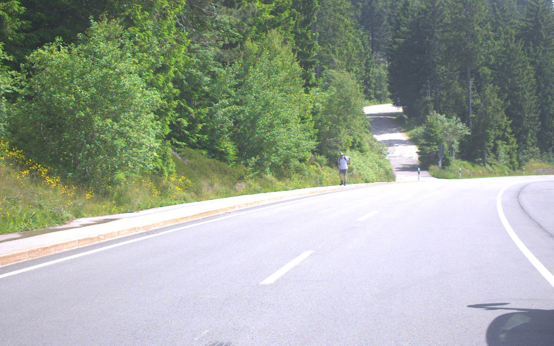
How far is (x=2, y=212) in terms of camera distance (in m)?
19.2

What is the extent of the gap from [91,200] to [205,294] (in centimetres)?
1459

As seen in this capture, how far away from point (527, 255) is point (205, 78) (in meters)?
29.8

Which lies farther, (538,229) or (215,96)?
(215,96)

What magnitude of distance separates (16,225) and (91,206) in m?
4.94

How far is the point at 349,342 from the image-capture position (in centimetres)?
817

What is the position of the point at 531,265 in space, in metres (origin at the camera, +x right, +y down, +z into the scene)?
(3.61, 1.31, 14.13)

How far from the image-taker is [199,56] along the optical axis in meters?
44.5

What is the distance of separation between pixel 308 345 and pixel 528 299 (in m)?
3.64

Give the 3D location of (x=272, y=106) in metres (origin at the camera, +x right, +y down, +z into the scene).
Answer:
(-0.21, -3.10, 46.41)

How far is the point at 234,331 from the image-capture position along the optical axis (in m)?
8.60

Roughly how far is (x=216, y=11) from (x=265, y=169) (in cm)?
847

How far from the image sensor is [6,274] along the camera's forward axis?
1270cm

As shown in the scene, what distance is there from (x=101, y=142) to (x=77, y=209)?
4238 millimetres

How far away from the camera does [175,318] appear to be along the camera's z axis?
9.27 metres

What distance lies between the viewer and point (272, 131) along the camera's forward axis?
47.7 meters

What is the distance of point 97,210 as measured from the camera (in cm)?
2481

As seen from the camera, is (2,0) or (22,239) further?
(2,0)

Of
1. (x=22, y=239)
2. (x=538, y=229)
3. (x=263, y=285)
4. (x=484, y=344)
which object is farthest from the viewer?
(x=538, y=229)

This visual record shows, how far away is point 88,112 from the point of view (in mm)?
25735

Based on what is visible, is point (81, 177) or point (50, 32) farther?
point (50, 32)

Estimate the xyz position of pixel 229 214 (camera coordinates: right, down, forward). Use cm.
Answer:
(-122, 106, 2580)

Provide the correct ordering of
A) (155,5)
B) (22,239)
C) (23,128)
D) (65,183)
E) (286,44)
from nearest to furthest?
(22,239) < (65,183) < (23,128) < (155,5) < (286,44)
